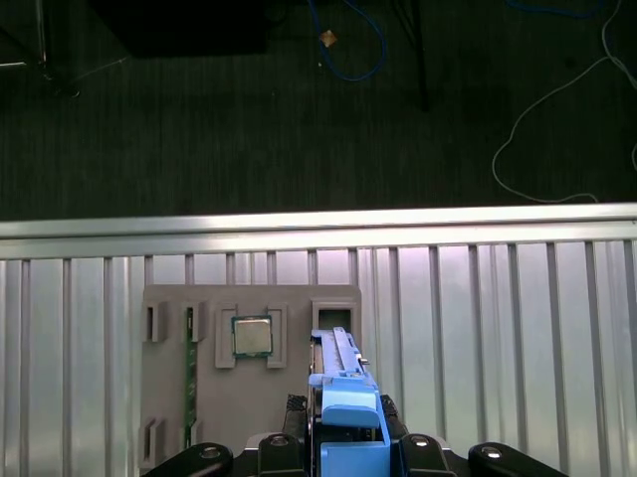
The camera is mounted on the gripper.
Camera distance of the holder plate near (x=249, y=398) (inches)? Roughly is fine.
The holder plate near (x=249, y=398) sits about 14in away.
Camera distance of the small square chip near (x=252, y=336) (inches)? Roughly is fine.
The small square chip near (x=252, y=336) sits about 14in away.
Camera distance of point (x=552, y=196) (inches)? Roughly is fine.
Point (x=552, y=196) sits about 48in away.
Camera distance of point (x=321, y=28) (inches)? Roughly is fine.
Point (x=321, y=28) sits about 48in away.
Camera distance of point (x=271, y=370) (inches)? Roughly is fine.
Point (x=271, y=370) sits about 14in away.
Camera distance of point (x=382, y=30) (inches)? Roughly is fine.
Point (x=382, y=30) sits about 49in away.
